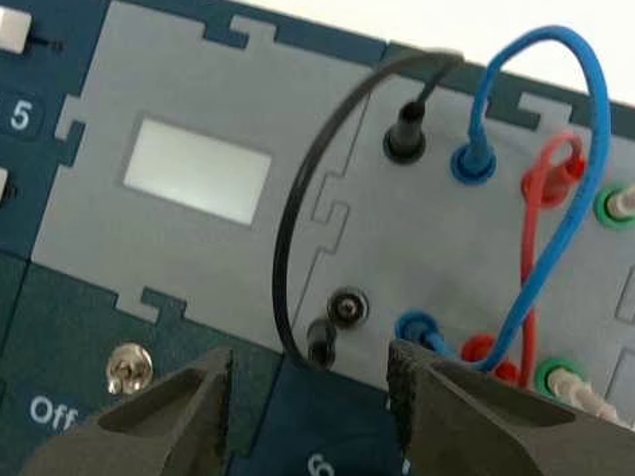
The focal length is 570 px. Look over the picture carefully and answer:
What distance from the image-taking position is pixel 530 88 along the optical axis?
0.619ft

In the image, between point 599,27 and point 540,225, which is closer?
point 540,225

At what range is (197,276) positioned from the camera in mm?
195

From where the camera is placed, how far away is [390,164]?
191 millimetres

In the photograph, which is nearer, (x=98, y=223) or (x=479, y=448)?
(x=479, y=448)

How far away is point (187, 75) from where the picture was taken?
0.655 ft

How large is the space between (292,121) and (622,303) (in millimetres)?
119

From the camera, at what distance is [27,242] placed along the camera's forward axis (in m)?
0.202

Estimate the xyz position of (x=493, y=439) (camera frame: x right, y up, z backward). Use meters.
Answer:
(0.027, -0.031, -0.088)

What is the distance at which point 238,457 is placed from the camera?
0.623 feet

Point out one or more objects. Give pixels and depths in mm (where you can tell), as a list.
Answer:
- uncovered black socket [347,304]: 188 mm
- blue wire [588,182]

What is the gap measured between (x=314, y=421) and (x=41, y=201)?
4.94 inches

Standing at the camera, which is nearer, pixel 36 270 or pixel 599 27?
pixel 36 270

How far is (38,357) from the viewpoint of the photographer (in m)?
0.199

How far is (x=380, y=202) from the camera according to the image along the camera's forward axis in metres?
0.191

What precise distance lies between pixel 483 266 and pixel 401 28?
0.144 metres

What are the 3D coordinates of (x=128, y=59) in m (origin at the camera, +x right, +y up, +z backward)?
(-0.068, 0.064, -0.202)

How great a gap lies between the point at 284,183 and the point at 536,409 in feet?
0.389
